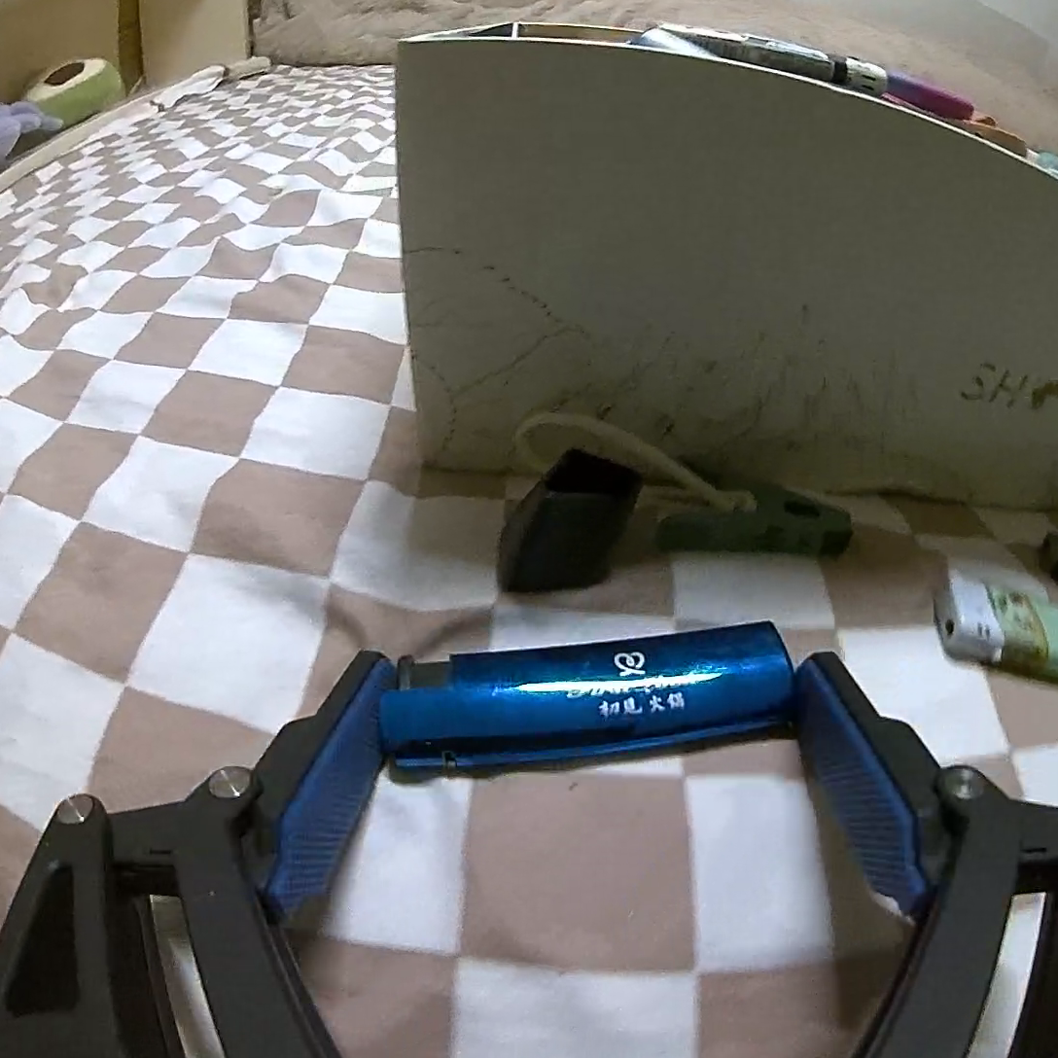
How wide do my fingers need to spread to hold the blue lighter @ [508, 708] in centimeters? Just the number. 2.1
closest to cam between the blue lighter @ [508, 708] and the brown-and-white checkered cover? blue lighter
